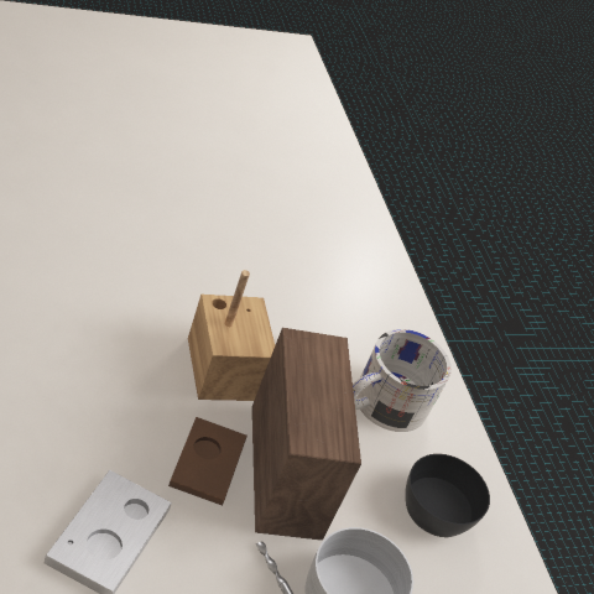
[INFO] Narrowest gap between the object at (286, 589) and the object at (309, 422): 10 mm
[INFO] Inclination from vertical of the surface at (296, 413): 90°
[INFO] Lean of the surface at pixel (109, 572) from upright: 90°
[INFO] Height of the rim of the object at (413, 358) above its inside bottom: 56 mm
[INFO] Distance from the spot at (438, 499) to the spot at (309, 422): 185 mm
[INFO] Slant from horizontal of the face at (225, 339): 0°
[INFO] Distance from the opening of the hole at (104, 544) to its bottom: 6 mm
